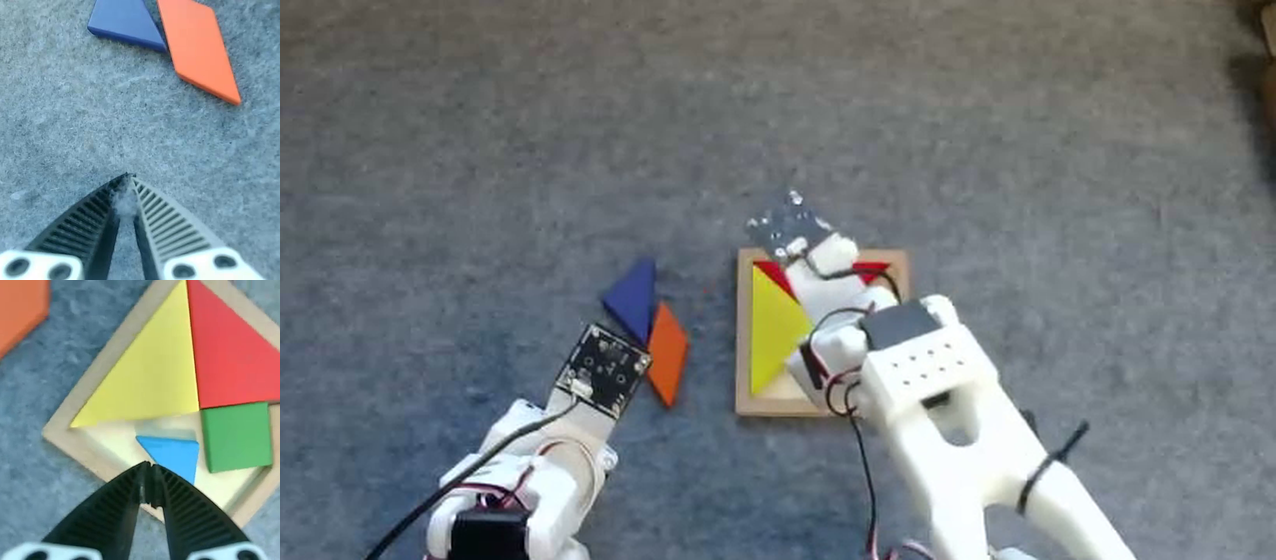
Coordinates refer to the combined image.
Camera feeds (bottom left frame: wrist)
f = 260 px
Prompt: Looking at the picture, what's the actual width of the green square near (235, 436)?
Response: Approximately 3.5 centimeters.

